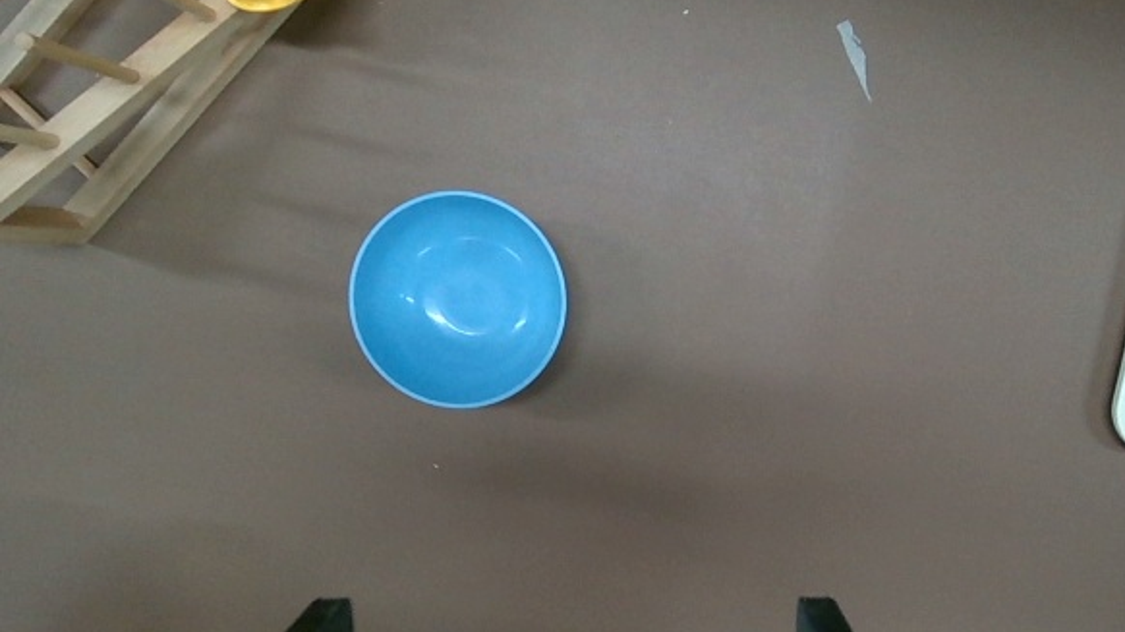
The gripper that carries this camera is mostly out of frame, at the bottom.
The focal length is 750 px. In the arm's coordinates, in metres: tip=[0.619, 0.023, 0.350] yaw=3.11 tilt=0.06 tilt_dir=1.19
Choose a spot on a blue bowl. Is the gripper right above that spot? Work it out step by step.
Blue bowl: at (457, 298)
Where the gripper would land: (620, 347)
Offset right in the picture ≈ -0.108 m
Offset up in the picture ≈ 0.038 m
Picture right, in the arm's axes = (cos(yaw), sin(yaw)) = (cos(3.11), sin(3.11)) = (-1.000, 0.032)
Picture up, in the arm's axes = (-sin(yaw), cos(yaw)) = (-0.032, -1.000)
Move = offset right · picture right + offset up · picture up = -0.108 · (-1.000, 0.032) + 0.038 · (-0.032, -1.000) = (0.107, -0.041) m
Goal = tip + move = (0.619, 0.023) + (0.107, -0.041) = (0.726, -0.018) m
Length of the move = √(0.107² + (-0.041)²) = 0.115 m
Lined up (within 0.02 m)? 0.115 ≥ 0.02, so no
